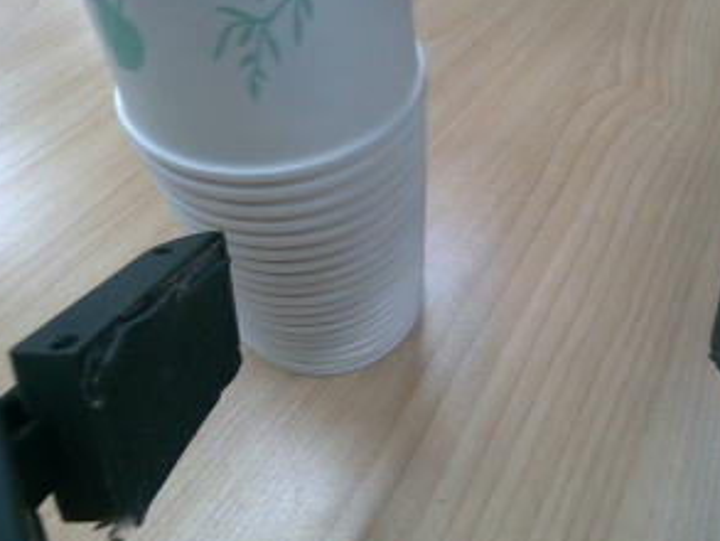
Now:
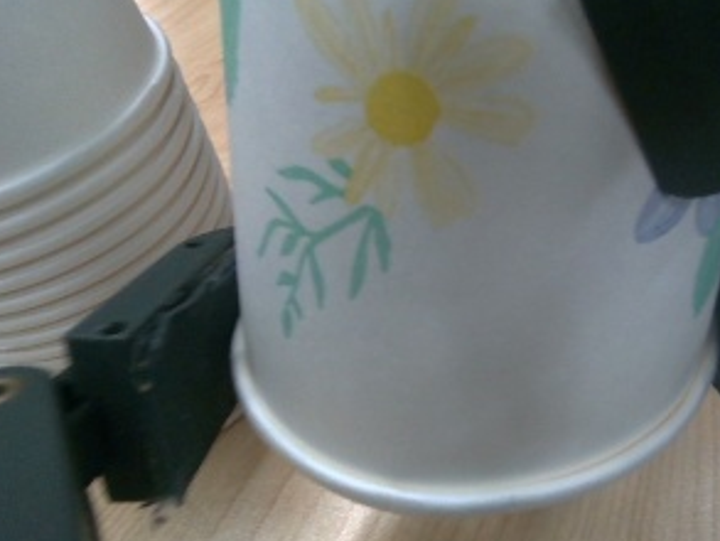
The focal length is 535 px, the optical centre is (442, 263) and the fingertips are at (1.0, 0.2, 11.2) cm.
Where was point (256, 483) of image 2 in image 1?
[409, 412]
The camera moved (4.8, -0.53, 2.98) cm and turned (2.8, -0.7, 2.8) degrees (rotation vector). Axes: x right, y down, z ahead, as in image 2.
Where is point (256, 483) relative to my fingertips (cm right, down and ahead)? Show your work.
Same point in image 1: (409, 412)
Lens distortion: small
Corrected for the turn = (409, 412) rotated by (-2.8, 0.7, -2.8) degrees = (423, 442)
Disparity in x = 423 - 256 = 167 px
Pixels from centre = 423 - 442 = -19 px
Depth = (focal length * move right - pixels from centre * move ahead) / disparity = (535 * 4.8 - (-19) * 2.98) / 167 = (2568 - (-56.62)) / 167 = 2624.62 / 167 = 15.7 cm
Right of the camera = (x - centre x) * depth / focal length = (256 - 442) * 15.7 / 535 = -5.5 cm
Down from the camera = (y - centre y) * depth / focal length = (483 - 263) * 15.7 / 535 = 6.5 cm
From the fingertips = (right, down, depth) - fingertips = (-5.5, 6.5, 15.7) - (1.0, 0.2, 11.2) = (-6.5, 6.3, 4.5) cm
Between the fingers? no
